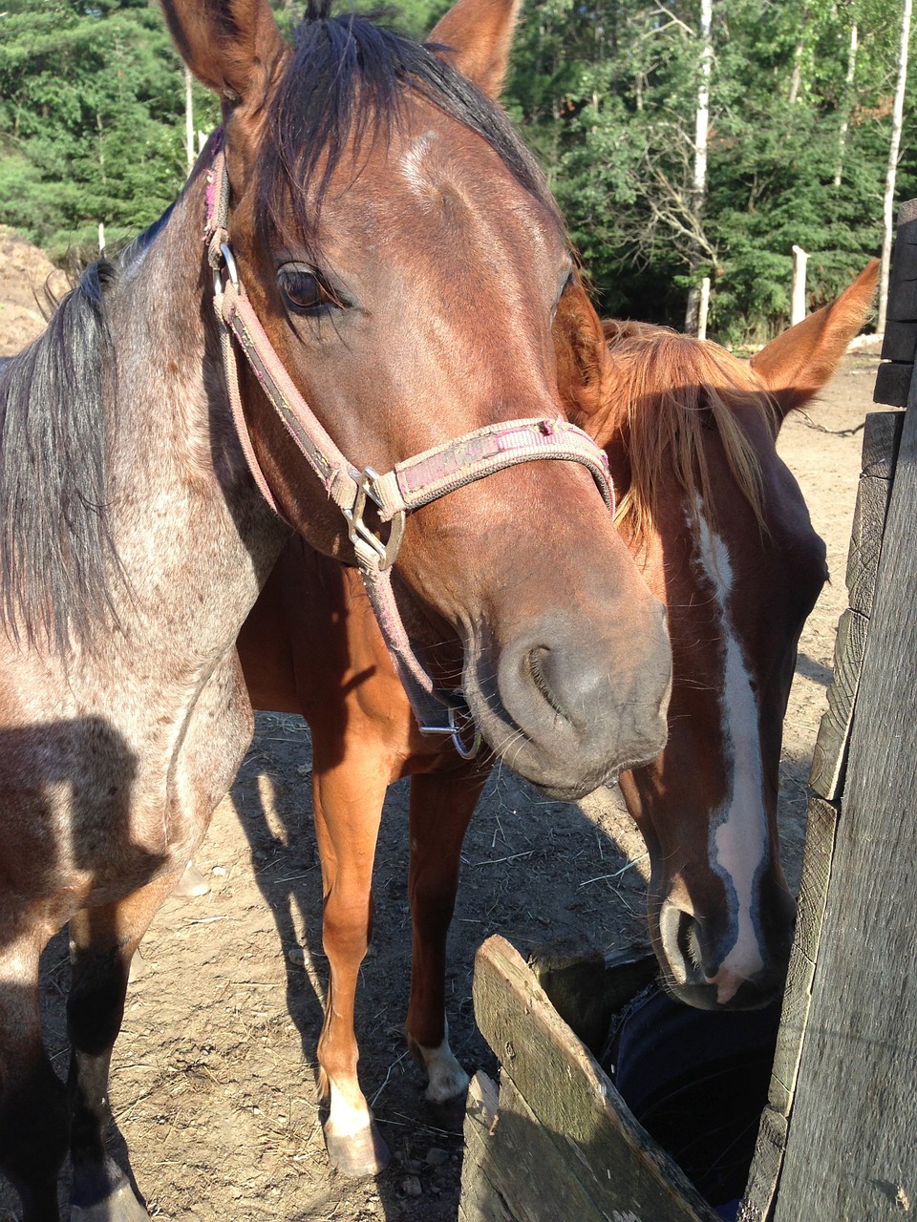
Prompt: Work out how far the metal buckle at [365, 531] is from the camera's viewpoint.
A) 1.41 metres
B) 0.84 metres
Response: B

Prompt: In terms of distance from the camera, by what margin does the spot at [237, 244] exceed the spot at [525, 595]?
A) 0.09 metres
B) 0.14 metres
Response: B

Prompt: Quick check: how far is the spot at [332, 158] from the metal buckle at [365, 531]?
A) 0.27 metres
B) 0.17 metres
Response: A

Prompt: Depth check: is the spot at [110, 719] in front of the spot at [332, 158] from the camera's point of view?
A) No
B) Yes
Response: A

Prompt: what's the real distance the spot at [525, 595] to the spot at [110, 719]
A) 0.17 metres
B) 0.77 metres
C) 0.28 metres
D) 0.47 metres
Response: D

